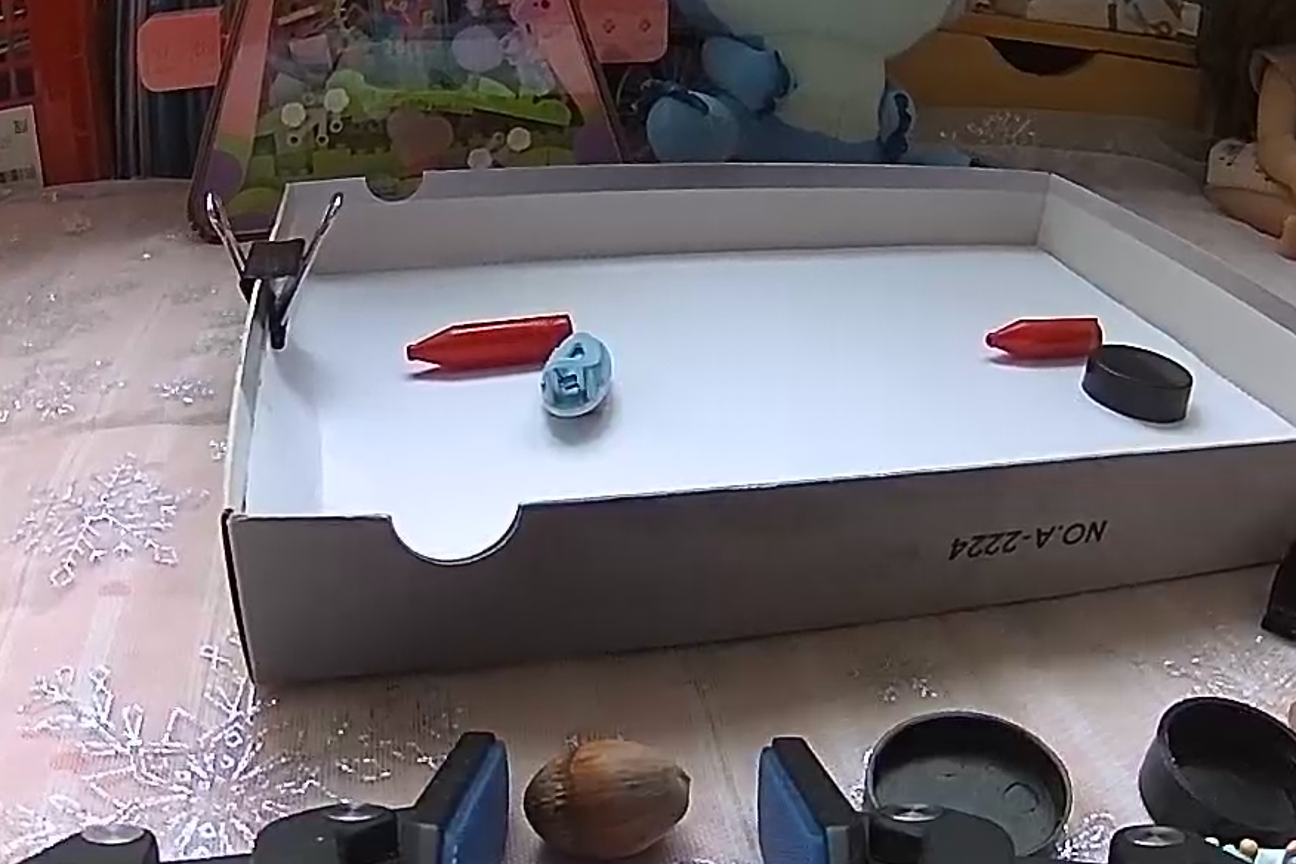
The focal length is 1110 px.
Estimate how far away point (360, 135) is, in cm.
41.8
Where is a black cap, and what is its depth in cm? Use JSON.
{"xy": [1138, 382], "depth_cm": 29.1}
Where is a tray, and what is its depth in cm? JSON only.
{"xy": [798, 574], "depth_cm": 19.6}
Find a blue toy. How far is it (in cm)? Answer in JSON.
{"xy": [579, 375], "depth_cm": 26.5}
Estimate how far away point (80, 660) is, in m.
0.184
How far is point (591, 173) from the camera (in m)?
0.377
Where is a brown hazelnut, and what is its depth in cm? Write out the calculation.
Location: (608, 799)
Edge pixels: (606, 738), (606, 863)
Size in pixels = 863 - 738 = 125 px
Physical size ≈ 1.8 cm
Depth = focal length × physical size / size in pixels = 1110 × 1.8 / 125 = 16.0 cm
